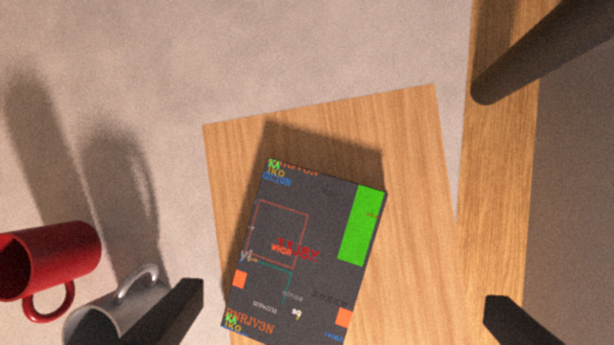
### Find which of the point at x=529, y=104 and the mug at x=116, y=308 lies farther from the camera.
The point at x=529, y=104.

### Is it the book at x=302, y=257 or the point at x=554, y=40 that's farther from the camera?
The point at x=554, y=40.

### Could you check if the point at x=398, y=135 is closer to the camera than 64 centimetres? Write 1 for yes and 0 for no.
1

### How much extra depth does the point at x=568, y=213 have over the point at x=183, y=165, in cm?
37.1 centimetres.

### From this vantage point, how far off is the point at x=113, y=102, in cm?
42.8 centimetres.

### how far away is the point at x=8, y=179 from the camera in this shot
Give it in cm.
46.0 centimetres.

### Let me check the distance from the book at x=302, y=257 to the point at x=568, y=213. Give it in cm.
73.4 centimetres.

